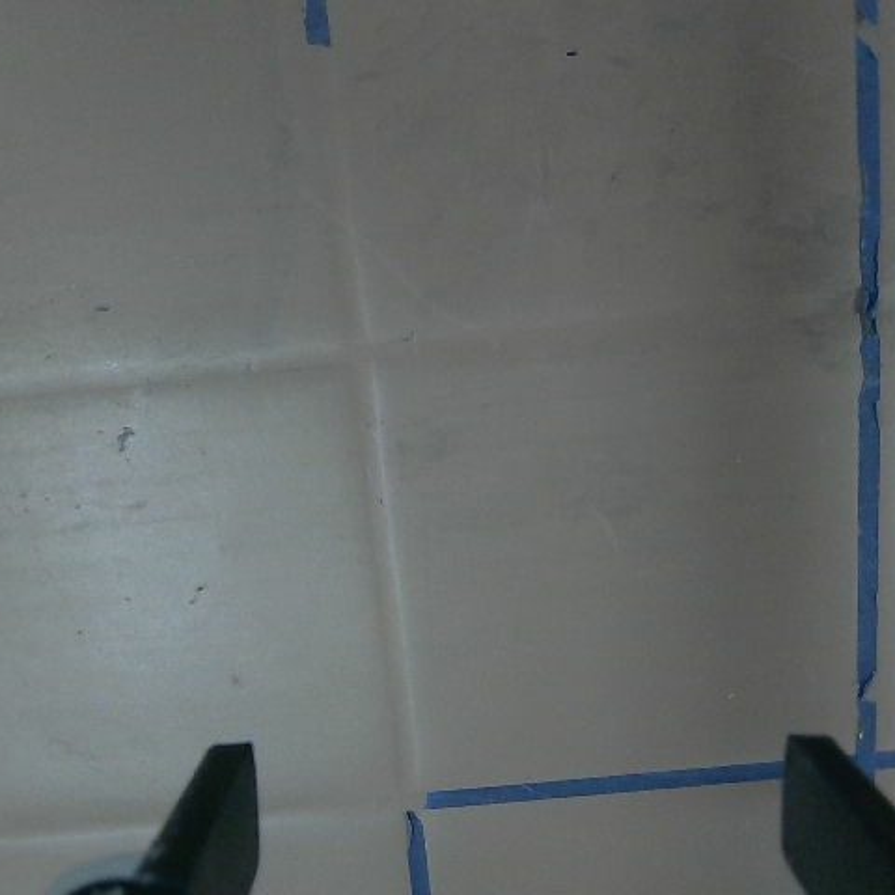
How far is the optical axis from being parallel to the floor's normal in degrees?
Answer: 12
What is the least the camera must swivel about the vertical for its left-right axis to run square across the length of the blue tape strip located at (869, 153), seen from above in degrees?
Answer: 9
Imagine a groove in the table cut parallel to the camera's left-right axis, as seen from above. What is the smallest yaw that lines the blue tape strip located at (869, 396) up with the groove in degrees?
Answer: 85
